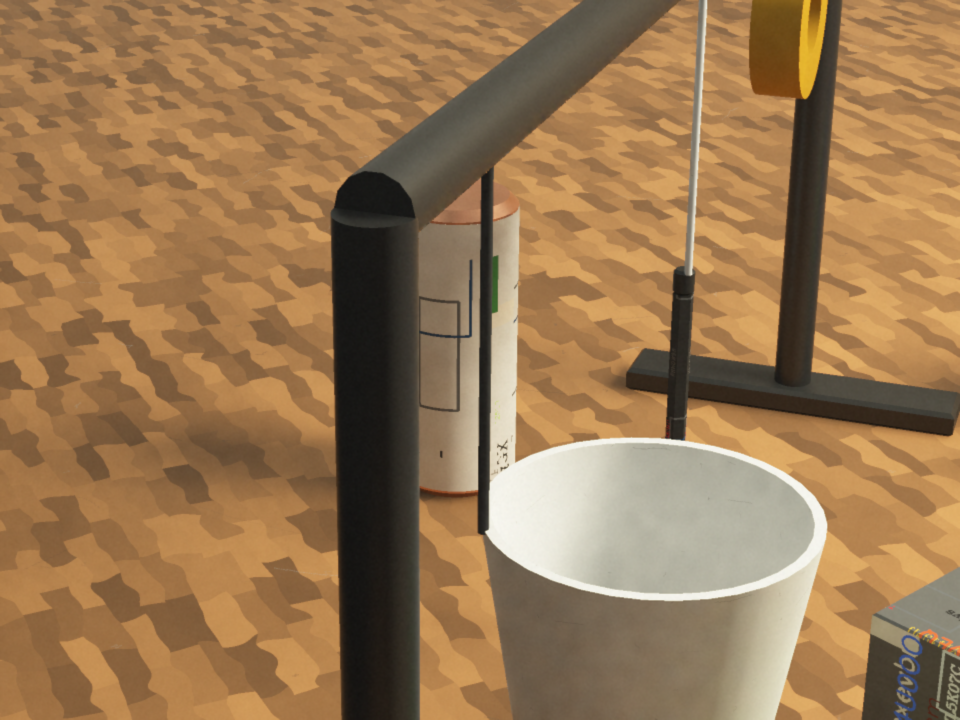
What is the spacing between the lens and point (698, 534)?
0.549 metres

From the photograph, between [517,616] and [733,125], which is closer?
[517,616]

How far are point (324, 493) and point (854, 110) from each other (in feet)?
2.313

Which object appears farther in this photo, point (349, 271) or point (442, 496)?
point (442, 496)

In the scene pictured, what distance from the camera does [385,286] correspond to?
393 millimetres

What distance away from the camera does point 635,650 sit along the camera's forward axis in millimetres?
477

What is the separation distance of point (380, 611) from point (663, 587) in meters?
0.153

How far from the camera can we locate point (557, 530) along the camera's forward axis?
0.545 m

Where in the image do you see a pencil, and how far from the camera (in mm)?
[679, 354], 705 mm

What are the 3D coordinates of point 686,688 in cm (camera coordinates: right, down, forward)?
(5.1, 8.1, 48.3)

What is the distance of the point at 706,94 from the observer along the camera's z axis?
147.7 centimetres

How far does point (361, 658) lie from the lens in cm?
42.8

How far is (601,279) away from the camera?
1120 mm

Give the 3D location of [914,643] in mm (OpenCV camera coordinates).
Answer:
(129, 84, 586)

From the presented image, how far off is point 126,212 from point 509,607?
0.772 m

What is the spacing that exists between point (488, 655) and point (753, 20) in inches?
10.21

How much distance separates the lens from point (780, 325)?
950 mm

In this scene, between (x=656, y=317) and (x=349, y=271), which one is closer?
(x=349, y=271)
